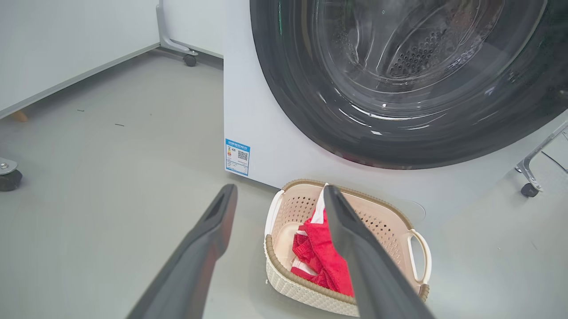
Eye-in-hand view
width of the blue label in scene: 2.5 inches
